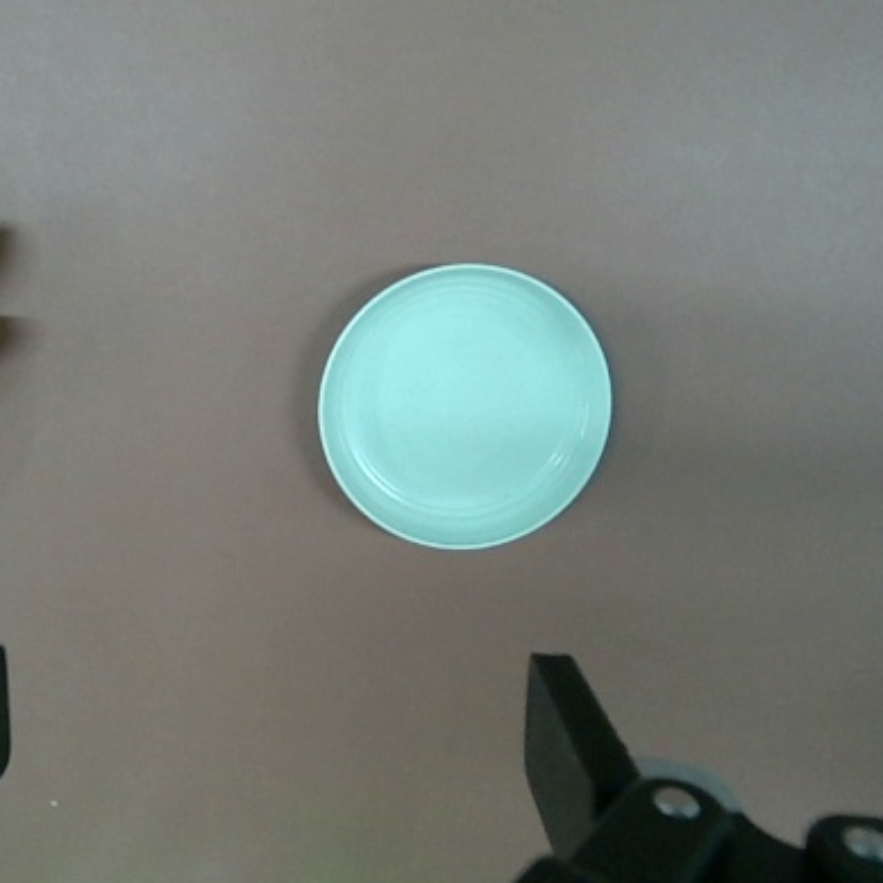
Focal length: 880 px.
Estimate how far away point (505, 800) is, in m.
0.679
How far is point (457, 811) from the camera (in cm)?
68.1
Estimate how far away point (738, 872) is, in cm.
9.8
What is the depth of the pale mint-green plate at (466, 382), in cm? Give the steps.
Physical span ≈ 19.8 cm
Edge pixels: (318, 406), (609, 406)
Apparent span = 609 - 318 = 291 px
Depth = focal length · physical span / apparent span = 880 · 19.8 / 291 = 59.9 cm
